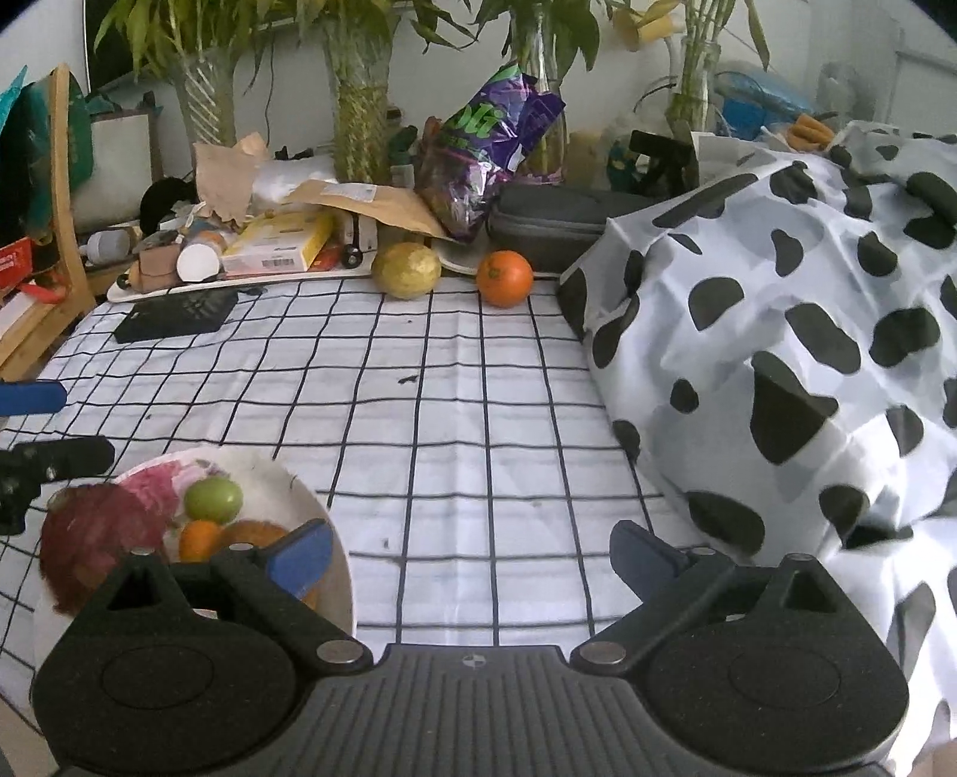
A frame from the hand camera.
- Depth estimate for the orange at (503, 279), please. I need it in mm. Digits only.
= 372
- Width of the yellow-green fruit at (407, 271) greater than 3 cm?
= yes
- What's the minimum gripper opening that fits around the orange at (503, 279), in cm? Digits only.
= 5.0
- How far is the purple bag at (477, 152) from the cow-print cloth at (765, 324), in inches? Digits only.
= 13.1
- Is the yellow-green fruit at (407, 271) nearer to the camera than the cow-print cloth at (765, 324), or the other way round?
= cow-print cloth
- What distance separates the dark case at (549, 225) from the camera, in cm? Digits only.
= 38.1
